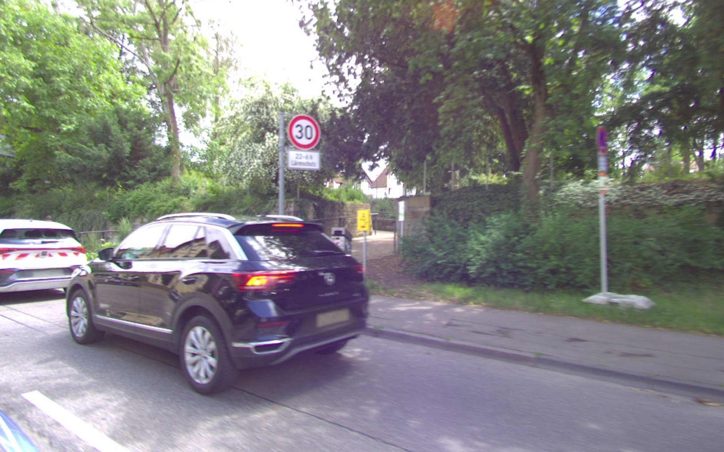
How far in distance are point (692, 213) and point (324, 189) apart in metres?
11.5

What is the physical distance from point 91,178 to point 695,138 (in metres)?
22.0

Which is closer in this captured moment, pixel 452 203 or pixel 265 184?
pixel 452 203

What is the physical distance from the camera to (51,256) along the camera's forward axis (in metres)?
8.52

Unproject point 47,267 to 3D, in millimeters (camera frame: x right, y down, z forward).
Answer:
(-5985, 772, 8314)

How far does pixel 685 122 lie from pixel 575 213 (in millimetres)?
2512

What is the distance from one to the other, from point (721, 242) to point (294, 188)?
443 inches

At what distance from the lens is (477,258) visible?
8266mm

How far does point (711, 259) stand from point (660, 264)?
2.40 ft

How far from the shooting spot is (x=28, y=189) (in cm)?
2406

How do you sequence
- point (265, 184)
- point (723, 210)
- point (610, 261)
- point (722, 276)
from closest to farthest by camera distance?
point (610, 261)
point (722, 276)
point (723, 210)
point (265, 184)

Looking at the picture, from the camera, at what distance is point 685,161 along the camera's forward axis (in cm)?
950

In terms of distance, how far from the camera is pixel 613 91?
6.37 m

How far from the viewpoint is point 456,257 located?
8459mm

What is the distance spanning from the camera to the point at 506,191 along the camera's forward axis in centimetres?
1040

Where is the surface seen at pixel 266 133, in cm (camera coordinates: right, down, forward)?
(-327, -309, 1489)

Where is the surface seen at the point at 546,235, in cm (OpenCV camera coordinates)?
(334, 15, 803)

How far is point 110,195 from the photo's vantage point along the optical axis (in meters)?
21.9

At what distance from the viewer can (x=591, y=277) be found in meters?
7.18

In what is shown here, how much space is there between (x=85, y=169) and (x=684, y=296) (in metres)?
21.8

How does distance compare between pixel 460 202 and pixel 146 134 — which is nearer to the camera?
pixel 460 202

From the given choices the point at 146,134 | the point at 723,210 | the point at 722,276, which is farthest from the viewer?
the point at 146,134

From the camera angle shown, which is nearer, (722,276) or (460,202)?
(722,276)
